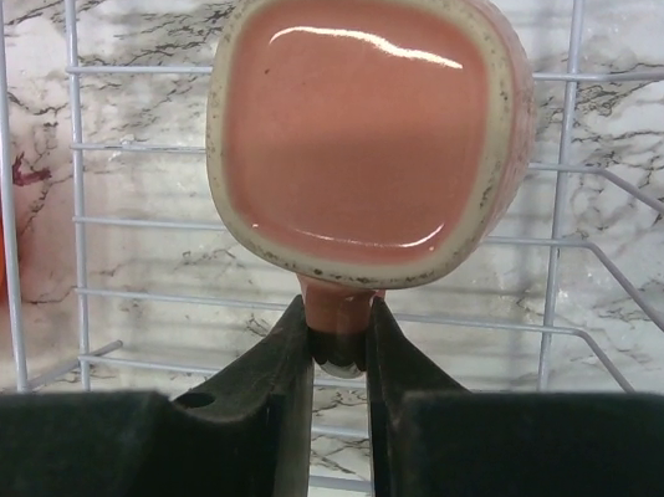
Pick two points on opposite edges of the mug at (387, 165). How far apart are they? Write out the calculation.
True size ≈ 5.4 cm
Edge pixels: (232, 14), (474, 250)
Apparent size = √((474 - 232)² + (250 - 14)²) = 338 px
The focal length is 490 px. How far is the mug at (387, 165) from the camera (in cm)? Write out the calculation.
Depth = focal length × true size / apparent size = 490 × 5.4 / 338 = 7.8 cm
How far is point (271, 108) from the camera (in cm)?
7.7
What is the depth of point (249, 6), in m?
0.075
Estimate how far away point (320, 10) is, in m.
0.072
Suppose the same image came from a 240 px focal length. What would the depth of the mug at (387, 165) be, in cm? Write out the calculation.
Depth = focal length × true size / apparent size = 240 × 5.4 / 338 = 3.8 cm
